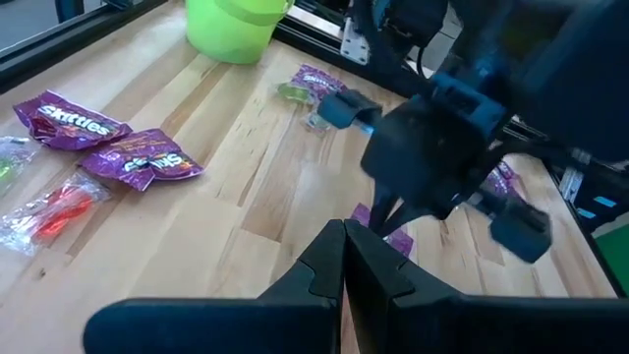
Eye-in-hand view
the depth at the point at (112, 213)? Roughly 24.5 cm from the viewpoint.
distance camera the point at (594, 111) 11.5 cm or so.
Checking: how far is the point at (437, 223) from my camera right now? 37.7 cm.
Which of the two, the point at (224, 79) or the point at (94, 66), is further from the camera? The point at (224, 79) lies farther out.
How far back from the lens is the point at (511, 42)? Roughly 14.9 cm from the viewpoint.
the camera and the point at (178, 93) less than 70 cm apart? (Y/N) Y
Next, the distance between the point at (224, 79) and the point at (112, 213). approx 23.2 cm
